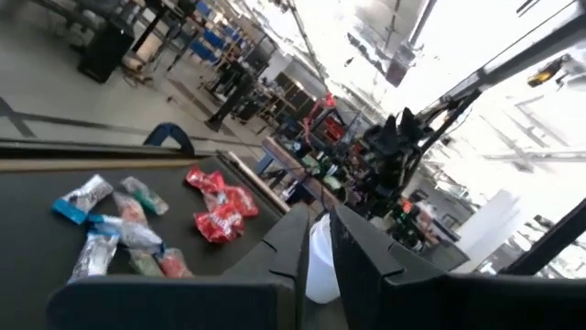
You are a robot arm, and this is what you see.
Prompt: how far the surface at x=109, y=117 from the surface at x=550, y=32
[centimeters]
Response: 331.0

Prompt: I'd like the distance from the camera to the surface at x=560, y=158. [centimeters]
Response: 391.3

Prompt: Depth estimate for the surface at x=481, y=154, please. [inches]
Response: 179.6

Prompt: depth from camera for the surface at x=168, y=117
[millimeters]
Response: 3566

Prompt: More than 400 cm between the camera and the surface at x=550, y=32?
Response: no

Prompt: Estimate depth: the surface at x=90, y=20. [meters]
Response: 3.125

